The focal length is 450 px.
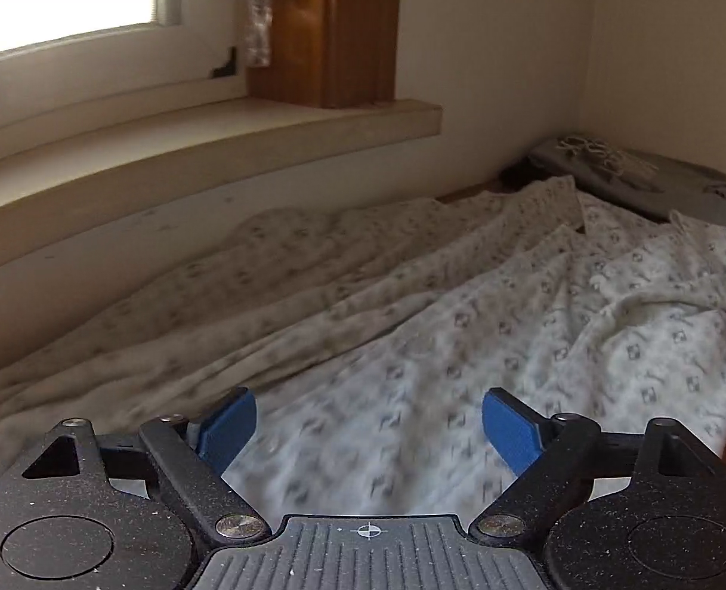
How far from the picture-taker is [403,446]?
0.632ft

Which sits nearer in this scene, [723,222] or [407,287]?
[407,287]

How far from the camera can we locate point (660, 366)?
24.0 cm

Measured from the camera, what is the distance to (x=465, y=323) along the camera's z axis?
27.0cm

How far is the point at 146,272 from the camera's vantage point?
10.40 inches

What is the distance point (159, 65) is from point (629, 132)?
0.792 m

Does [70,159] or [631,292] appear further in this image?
[631,292]

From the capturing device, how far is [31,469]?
0.068m

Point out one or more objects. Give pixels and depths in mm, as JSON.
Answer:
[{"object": "rumpled patterned garment", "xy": [419, 308], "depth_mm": 278}]

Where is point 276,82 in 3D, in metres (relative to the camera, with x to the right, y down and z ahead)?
(-0.072, -0.176, 0.336)

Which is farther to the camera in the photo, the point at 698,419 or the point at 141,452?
the point at 698,419

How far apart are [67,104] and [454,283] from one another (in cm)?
31.9

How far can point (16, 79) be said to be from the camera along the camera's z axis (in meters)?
0.218

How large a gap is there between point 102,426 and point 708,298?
17.45 inches

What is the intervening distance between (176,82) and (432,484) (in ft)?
1.138

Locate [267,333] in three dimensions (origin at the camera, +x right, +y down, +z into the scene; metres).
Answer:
(-0.054, 0.022, 0.247)

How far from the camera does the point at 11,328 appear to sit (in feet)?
0.665

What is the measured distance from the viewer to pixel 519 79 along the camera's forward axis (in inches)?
20.38
